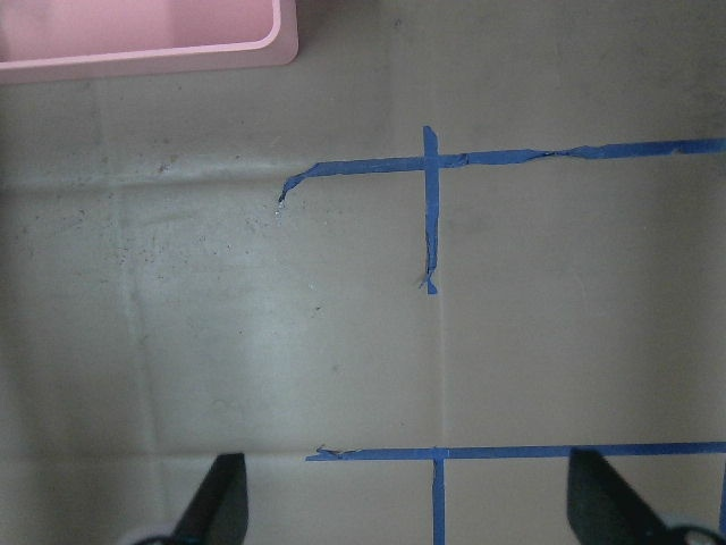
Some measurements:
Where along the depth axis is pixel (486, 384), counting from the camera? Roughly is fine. 43 cm
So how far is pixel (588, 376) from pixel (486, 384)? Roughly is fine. 8 cm
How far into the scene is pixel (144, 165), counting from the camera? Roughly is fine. 41 cm
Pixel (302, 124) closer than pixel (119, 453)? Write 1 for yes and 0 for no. 1
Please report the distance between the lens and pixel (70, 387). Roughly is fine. 45 cm
